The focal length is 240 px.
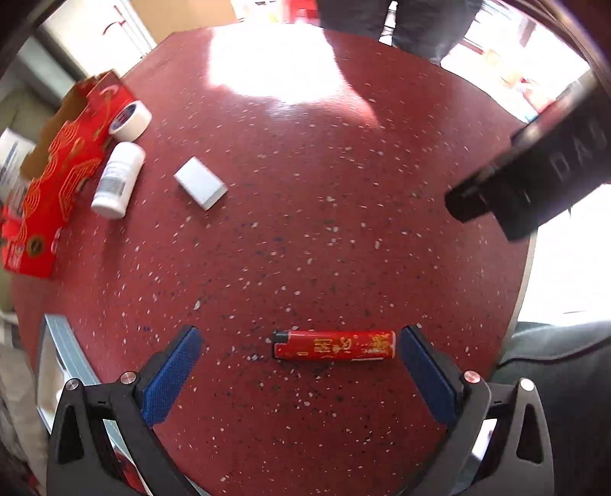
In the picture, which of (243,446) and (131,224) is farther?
(131,224)

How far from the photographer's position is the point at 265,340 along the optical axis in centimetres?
14.7

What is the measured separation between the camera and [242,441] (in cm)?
13.2

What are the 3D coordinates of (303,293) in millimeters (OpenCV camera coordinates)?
(2, 21, 151)

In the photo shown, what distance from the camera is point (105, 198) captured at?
161mm

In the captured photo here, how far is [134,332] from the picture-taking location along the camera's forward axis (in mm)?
159

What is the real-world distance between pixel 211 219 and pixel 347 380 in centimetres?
15.1

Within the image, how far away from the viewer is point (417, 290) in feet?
0.47

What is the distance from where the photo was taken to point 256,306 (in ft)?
0.50

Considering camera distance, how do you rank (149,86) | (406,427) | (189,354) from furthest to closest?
1. (149,86)
2. (406,427)
3. (189,354)

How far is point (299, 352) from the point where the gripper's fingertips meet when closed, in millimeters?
22

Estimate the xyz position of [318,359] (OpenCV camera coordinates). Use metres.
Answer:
(0.012, 0.060, 0.135)

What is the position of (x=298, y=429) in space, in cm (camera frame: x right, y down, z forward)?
(-0.1, 11.6, 13.1)

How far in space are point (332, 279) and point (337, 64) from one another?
0.25 m

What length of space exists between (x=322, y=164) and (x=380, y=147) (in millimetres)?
54

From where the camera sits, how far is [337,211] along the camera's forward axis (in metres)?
0.16

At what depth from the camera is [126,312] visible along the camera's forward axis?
0.16 m

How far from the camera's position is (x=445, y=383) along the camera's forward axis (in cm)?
6.1

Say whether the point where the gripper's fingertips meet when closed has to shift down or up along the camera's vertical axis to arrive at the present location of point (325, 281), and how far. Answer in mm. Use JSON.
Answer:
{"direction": "up", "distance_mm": 21}

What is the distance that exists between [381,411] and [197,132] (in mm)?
286

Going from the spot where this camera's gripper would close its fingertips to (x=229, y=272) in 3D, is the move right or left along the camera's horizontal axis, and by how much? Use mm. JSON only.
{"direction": "left", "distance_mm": 49}

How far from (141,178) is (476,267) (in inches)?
12.28

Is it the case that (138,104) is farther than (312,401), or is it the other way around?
(138,104)

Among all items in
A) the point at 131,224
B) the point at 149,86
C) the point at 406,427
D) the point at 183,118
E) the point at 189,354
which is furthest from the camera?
the point at 149,86

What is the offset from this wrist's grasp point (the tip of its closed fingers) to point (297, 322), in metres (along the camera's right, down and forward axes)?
(-0.001, 0.005, 0.017)

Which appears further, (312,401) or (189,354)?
(312,401)

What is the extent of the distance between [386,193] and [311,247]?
0.07 meters
